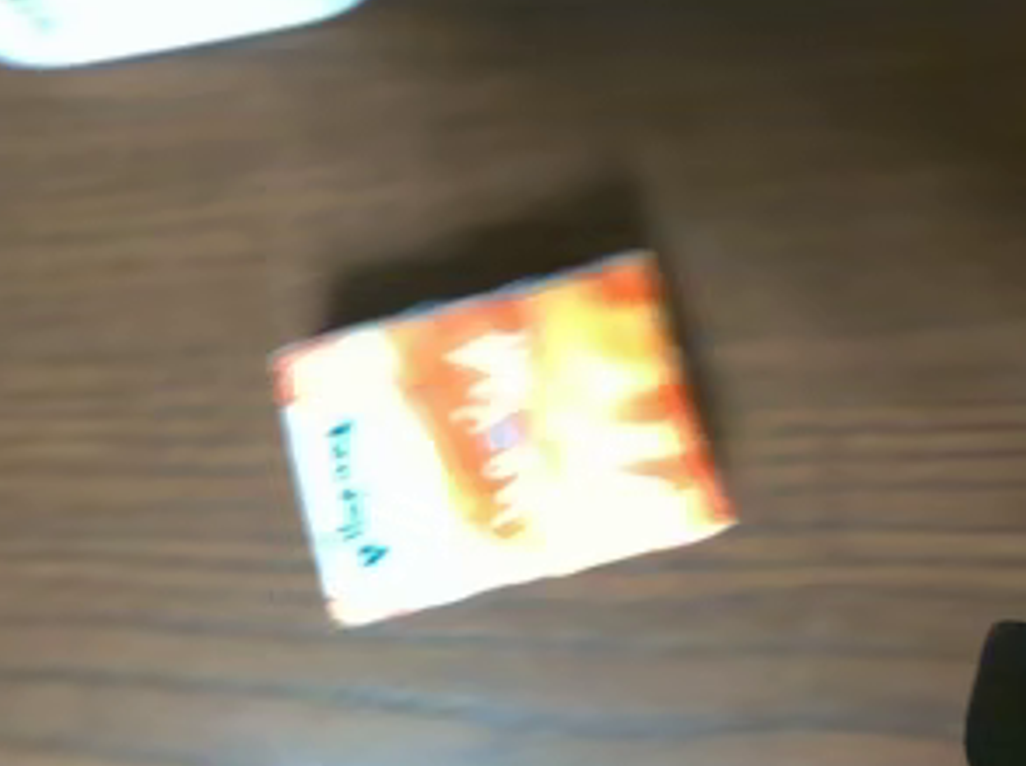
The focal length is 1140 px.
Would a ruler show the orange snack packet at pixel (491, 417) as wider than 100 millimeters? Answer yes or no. No
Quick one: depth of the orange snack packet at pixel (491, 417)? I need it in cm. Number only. 20.7
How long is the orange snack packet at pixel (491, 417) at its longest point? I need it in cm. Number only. 7.2
